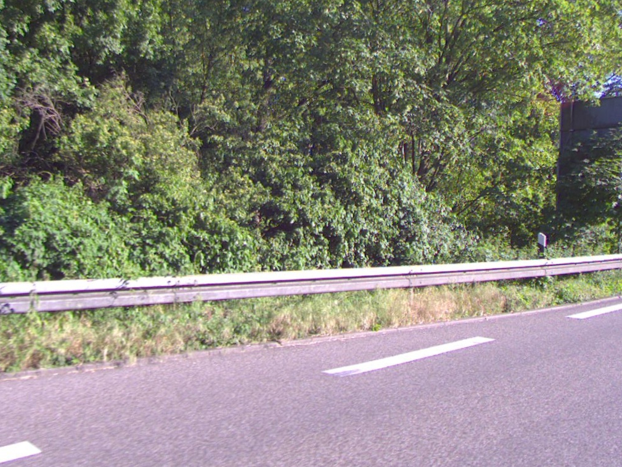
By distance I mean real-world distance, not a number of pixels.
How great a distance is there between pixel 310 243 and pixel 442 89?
7194 millimetres

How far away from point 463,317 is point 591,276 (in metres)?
5.41

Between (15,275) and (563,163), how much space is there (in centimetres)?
1549

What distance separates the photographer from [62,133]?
32.1ft

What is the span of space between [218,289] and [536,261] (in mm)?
7012

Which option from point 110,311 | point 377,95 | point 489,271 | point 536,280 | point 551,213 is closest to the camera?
point 110,311

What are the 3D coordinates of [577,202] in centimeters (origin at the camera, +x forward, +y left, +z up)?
(1721, -689, 79)

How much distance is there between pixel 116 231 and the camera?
8.52 meters

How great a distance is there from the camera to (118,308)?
735cm

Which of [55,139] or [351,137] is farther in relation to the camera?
[351,137]

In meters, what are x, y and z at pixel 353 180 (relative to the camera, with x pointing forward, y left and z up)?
(12.19, -0.79, 1.01)

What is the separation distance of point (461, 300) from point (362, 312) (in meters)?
2.57

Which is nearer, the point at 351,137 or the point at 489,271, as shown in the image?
the point at 489,271

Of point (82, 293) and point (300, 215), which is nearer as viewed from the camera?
point (82, 293)

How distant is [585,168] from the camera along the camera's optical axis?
59.4 ft

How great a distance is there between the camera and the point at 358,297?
8.82 meters

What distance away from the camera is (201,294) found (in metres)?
7.12

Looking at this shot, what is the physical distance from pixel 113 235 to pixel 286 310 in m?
2.73

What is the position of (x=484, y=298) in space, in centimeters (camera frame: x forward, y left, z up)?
(1044, -275, -102)

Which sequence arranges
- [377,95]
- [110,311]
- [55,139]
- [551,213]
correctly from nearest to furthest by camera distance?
[110,311] → [55,139] → [551,213] → [377,95]

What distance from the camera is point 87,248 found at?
800 centimetres

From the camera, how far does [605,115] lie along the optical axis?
59.8ft

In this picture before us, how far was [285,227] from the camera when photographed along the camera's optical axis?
11091mm
